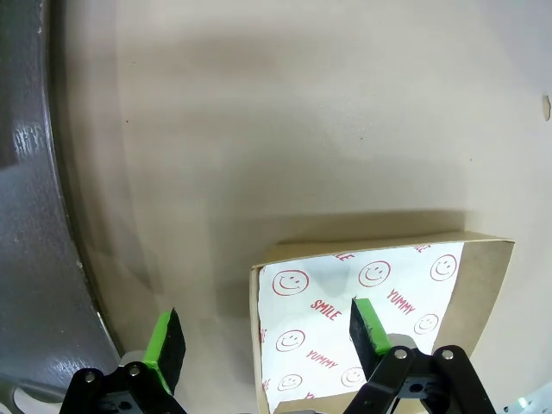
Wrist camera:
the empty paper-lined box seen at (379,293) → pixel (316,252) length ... 2.2 inches.
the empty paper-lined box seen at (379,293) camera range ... 6.7 inches.
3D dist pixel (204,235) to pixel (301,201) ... 2.0 inches.
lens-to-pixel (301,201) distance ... 5.8 inches.
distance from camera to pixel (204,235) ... 6.0 inches.
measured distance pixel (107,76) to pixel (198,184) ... 2.6 inches.
